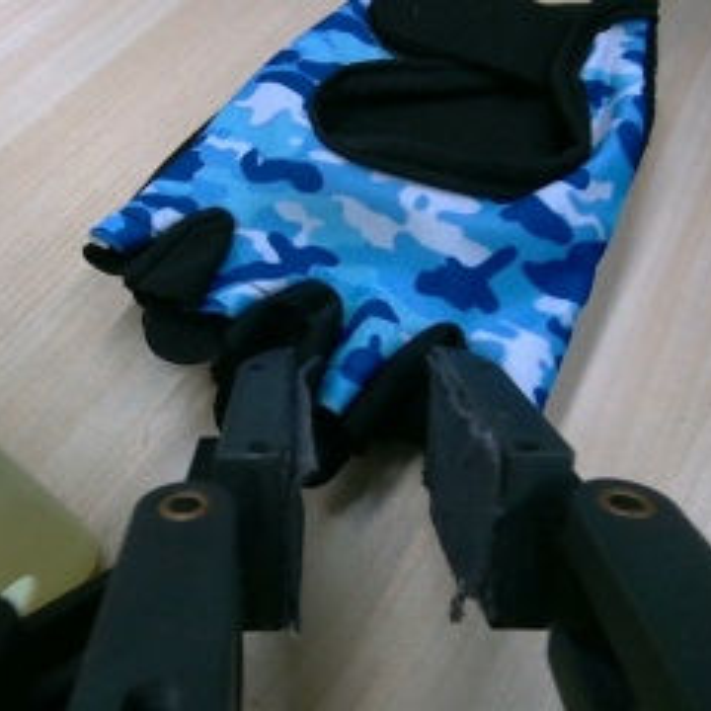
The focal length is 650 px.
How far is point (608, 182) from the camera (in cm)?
11.8
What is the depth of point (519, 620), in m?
0.074
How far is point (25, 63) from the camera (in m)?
0.182
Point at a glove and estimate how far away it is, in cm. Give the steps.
Location: (371, 223)
Edge pixels: (96, 225), (611, 225)
Apparent span = 611 − 96 = 515 px
Physical span ≈ 9.0 cm
Distance from the camera = focal length × physical span / apparent span = 650 × 9.0 / 515 = 11.4 cm
